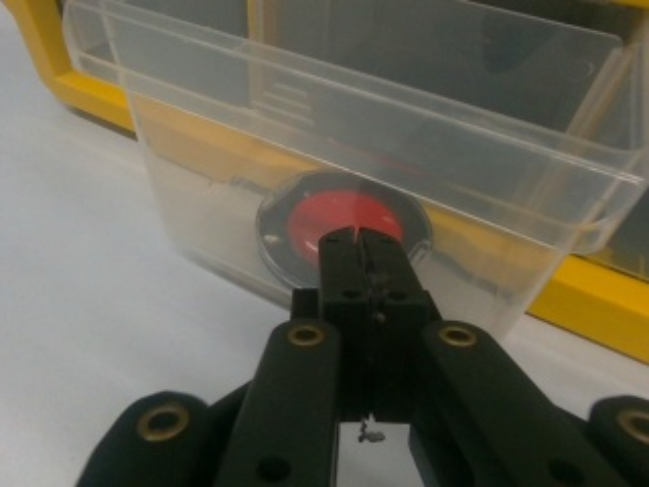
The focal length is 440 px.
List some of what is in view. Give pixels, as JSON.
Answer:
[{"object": "clear drawer", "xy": [370, 173]}, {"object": "round red-and-black disc", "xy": [329, 207]}]

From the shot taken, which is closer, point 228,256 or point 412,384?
point 412,384

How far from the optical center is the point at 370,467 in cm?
13.2

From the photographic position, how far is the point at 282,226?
12.8 cm

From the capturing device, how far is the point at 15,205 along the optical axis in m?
0.197

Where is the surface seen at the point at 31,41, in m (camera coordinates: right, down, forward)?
(-0.149, -0.103, 0.218)

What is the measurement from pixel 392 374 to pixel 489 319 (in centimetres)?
5.1

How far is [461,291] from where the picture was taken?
0.114 m

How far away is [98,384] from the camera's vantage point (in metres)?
0.145

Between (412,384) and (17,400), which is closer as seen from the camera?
(412,384)

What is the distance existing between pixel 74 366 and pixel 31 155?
0.132 meters

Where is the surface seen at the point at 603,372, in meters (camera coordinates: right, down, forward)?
(0.101, 0.047, 0.162)

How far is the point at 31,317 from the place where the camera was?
16.0 centimetres

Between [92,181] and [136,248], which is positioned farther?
[92,181]

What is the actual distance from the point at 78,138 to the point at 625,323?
0.869ft

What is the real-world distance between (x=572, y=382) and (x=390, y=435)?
0.243 feet

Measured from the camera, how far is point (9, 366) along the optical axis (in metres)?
0.147

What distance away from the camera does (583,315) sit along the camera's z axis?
16.4cm
